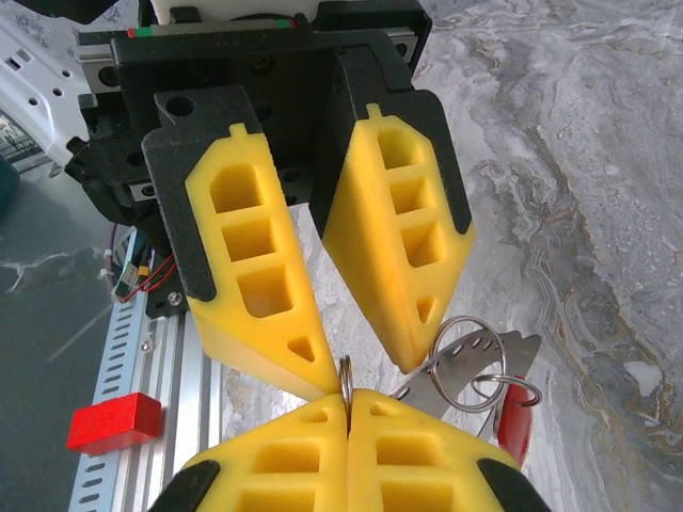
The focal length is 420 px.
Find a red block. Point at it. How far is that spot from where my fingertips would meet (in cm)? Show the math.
Where the fingertips would meet: pixel (347, 414), depth ≈ 9.3 cm
Red block: pixel (117, 424), depth ≈ 31.2 cm
Ahead = object depth - fingertip depth = 31.2 - 9.3 = 21.9 cm
Right of the fingertips ≈ -17.1 cm
Down from the fingertips ≈ 9.1 cm
Distance = √(ahead² + right² + down²) = √(21.9² + (-17.1)² + 9.1²) = 29.2 cm
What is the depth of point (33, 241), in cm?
55.6
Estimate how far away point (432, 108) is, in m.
0.110
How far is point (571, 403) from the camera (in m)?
0.259
